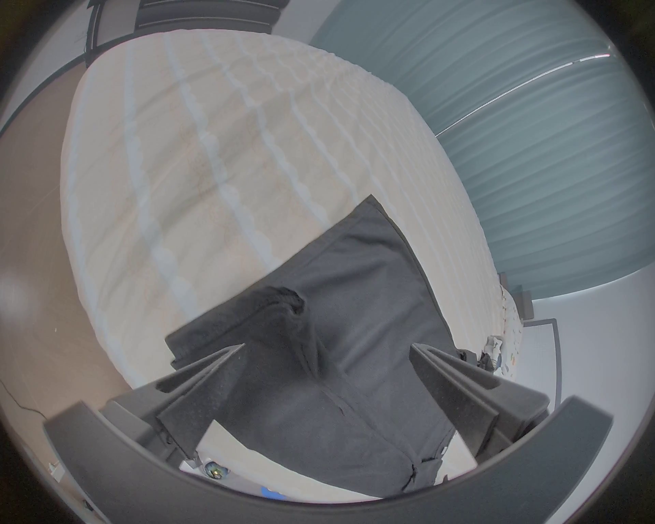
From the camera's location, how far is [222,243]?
136 millimetres

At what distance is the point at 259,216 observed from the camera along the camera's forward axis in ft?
0.53

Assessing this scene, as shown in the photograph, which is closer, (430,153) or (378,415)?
(378,415)

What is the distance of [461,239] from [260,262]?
65.2 cm

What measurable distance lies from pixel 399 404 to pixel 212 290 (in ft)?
0.90

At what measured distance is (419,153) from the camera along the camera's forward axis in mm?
494

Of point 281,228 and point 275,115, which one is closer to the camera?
point 281,228

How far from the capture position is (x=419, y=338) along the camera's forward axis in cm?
24.8

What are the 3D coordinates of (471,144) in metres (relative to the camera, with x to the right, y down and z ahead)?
(1.076, -0.873, 0.931)

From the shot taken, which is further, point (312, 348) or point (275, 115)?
point (275, 115)

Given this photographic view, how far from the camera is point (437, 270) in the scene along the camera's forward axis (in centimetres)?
34.3

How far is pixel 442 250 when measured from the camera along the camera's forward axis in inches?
15.22

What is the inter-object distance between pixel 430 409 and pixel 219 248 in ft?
1.36

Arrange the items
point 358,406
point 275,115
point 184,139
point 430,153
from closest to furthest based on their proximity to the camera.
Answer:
point 184,139 < point 358,406 < point 275,115 < point 430,153

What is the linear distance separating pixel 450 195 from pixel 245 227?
74.8cm

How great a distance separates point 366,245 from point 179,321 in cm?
21.0

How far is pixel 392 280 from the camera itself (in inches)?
9.24

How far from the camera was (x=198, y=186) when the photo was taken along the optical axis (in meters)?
0.13

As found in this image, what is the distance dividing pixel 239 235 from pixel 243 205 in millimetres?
30

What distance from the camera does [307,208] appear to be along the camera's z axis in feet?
0.63

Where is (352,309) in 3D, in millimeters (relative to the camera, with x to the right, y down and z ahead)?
(27, 51, 186)

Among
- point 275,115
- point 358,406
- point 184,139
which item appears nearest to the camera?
point 184,139

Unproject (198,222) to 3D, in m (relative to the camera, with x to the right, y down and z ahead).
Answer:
(-0.107, -0.033, 0.126)
